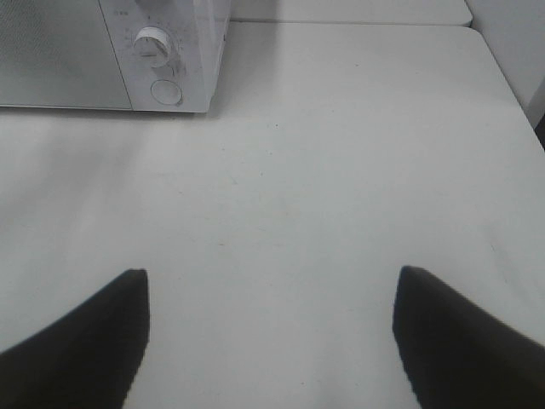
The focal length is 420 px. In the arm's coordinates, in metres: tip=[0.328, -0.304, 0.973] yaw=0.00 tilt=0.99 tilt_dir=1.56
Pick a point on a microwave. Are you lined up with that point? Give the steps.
Microwave: pixel (86, 50)
Spot straight below the gripper: below the image
Gap right in the image ≈ -0.190 m
Gap up in the image ≈ 0.345 m
Image right, in the arm's axes = (cos(yaw), sin(yaw)) = (cos(0.00), sin(0.00)) = (1.000, 0.000)
Image up, in the arm's axes = (-sin(yaw), cos(yaw)) = (0.000, 1.000)
Move = gap right × image right + gap up × image up = -0.190 × (1.000, 0.000) + 0.345 × (0.000, 1.000) = (-0.190, 0.345) m
Goal = tip + move = (0.328, -0.304) + (-0.190, 0.345) = (0.138, 0.041) m
Distance to move = √((-0.190)² + 0.345²) = 0.394 m
Lined up (within 0.02 m)? 0.394 ≥ 0.02, so no
